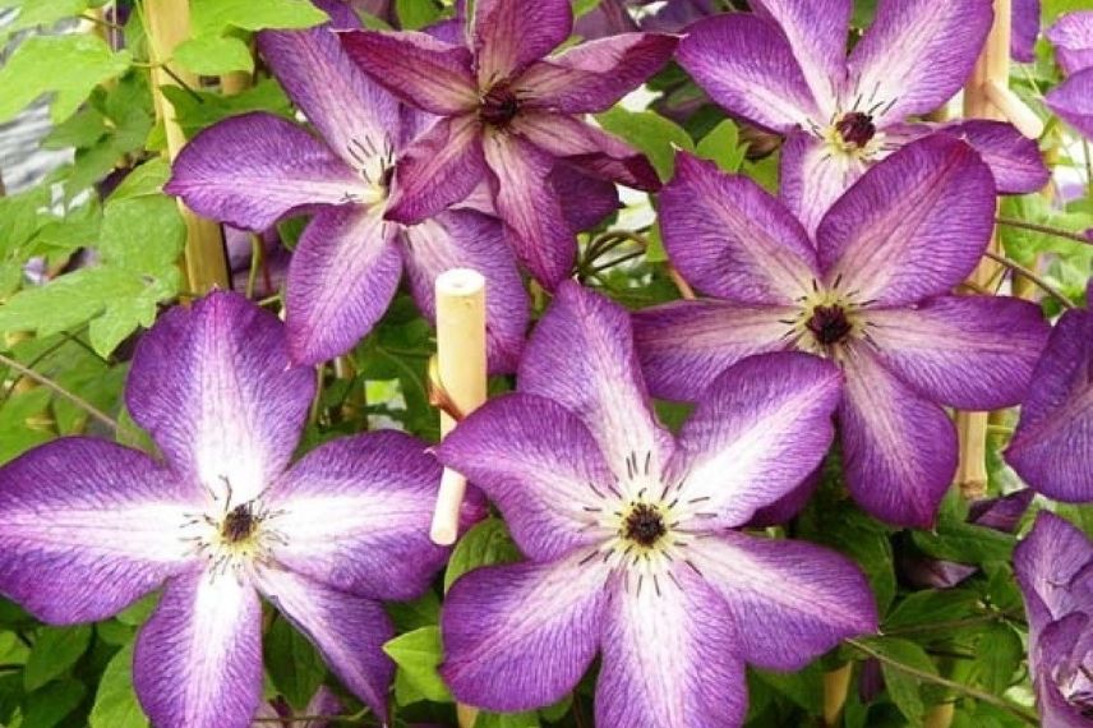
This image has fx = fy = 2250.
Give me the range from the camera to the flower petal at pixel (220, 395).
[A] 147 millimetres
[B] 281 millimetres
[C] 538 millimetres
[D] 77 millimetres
[C] 538 millimetres
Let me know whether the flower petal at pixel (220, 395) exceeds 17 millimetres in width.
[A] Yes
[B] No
[A] Yes
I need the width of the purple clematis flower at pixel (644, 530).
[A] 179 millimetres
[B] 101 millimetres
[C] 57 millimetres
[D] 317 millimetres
[B] 101 millimetres
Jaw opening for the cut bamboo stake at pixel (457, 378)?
11 millimetres
